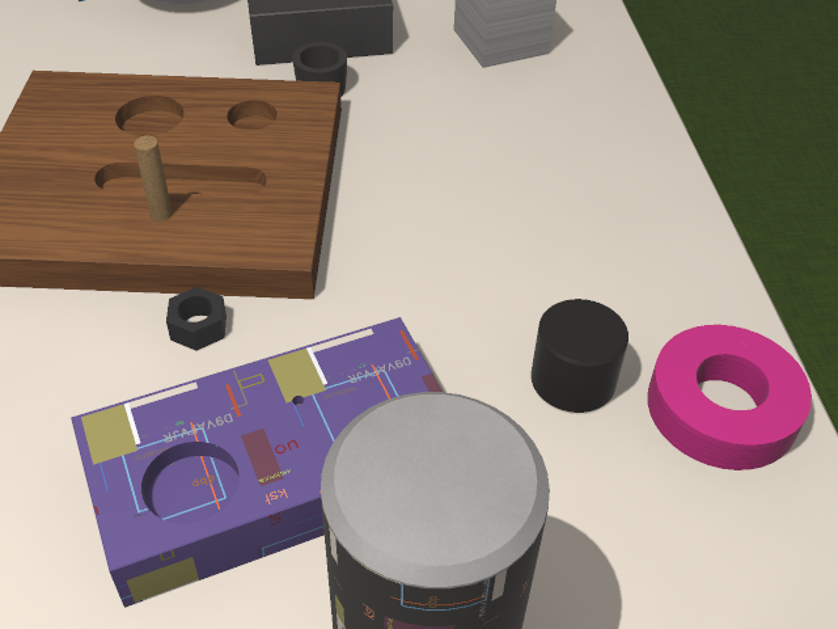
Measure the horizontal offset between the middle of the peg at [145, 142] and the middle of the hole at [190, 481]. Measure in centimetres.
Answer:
17 centimeters
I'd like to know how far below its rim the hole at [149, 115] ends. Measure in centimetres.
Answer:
1 centimeter
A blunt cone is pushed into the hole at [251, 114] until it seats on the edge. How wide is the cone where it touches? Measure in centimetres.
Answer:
3 centimeters
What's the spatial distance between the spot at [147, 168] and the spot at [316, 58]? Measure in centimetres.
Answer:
18 centimeters
